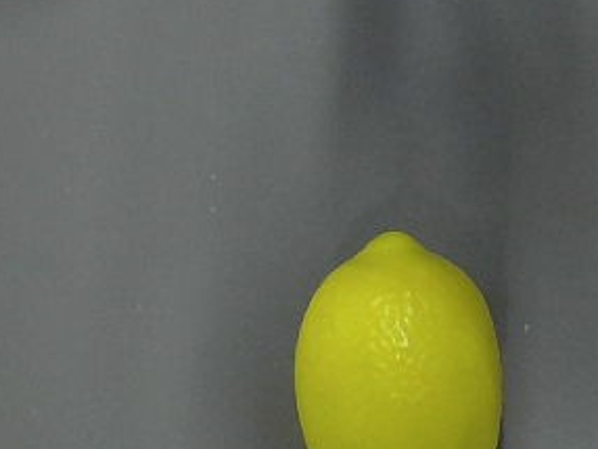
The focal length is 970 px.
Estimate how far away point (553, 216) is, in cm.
34.1
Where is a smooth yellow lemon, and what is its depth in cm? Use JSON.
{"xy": [398, 376], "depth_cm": 27.7}
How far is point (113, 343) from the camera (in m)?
0.353
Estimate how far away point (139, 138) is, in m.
0.363
